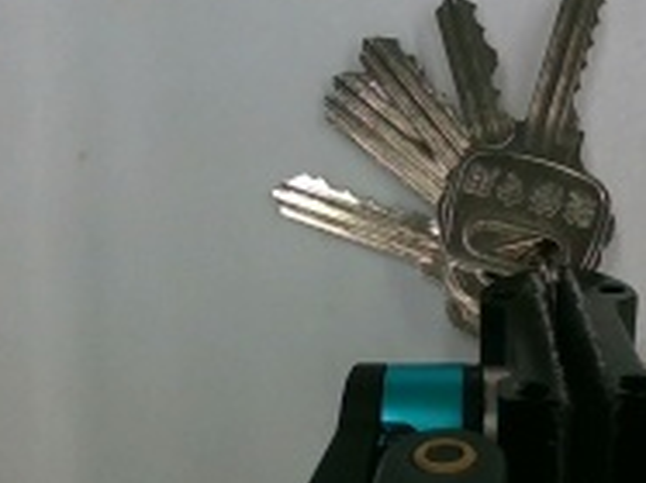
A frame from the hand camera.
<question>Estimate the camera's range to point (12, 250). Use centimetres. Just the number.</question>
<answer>13.9</answer>
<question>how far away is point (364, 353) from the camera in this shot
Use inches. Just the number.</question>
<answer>4.8</answer>
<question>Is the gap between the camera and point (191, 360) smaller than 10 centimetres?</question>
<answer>no</answer>
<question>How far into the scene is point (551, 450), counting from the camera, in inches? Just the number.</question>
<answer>3.0</answer>
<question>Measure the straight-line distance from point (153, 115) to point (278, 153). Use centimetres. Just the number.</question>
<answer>2.3</answer>
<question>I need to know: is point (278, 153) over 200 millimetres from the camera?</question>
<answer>no</answer>
